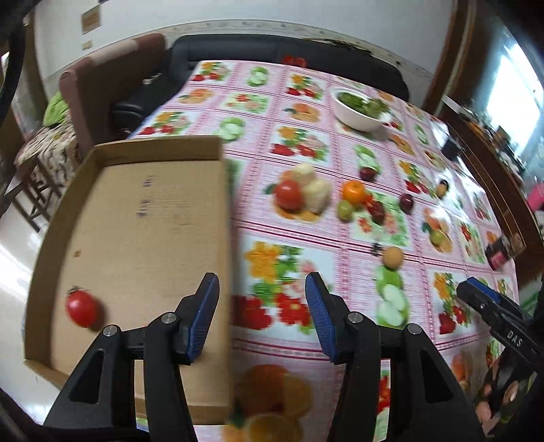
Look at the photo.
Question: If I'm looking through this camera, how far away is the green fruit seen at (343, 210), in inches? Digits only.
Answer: 9.3

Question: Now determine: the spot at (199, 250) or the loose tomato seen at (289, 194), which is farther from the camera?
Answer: loose tomato seen at (289, 194)

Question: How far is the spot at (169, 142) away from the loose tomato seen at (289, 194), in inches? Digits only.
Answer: 7.0

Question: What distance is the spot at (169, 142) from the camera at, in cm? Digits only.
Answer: 25.1

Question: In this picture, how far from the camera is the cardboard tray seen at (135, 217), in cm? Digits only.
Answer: 20.7

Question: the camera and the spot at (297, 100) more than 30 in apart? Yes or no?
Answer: No

